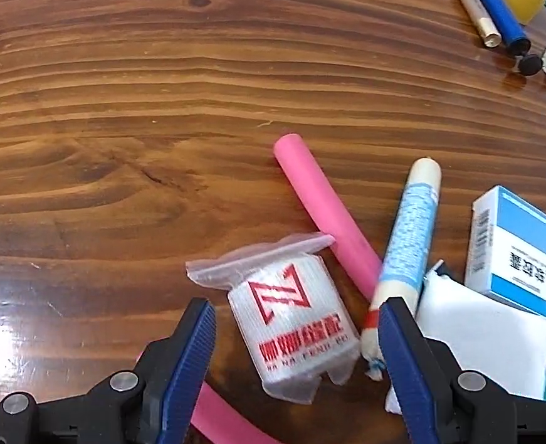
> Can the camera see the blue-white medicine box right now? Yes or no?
Yes
